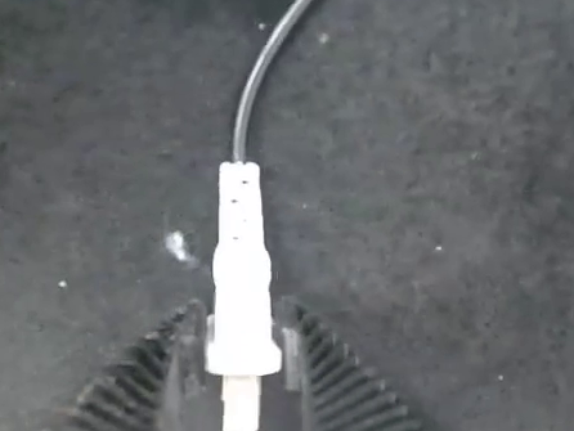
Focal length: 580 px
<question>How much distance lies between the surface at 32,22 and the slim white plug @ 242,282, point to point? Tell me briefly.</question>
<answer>Somewhere around 60 millimetres.</answer>
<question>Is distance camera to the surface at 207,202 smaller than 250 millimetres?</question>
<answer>yes</answer>
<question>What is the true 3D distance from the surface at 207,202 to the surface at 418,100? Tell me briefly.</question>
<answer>They're about 46 millimetres apart.</answer>
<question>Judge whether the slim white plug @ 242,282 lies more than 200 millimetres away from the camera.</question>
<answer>no</answer>
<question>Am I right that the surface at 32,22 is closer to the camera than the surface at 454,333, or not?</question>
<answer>yes</answer>
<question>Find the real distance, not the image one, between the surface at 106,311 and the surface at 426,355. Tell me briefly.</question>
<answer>Somewhere around 73 millimetres.</answer>
